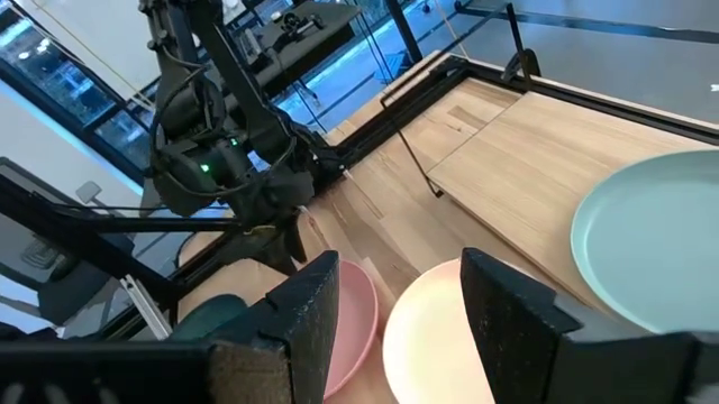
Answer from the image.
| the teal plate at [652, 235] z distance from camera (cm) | 30.2 |
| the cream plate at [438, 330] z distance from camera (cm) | 40.6 |
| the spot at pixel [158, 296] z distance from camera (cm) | 69.4 |
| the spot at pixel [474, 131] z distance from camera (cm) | 60.9 |
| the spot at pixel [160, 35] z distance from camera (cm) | 44.1 |
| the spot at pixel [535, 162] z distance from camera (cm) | 43.0 |
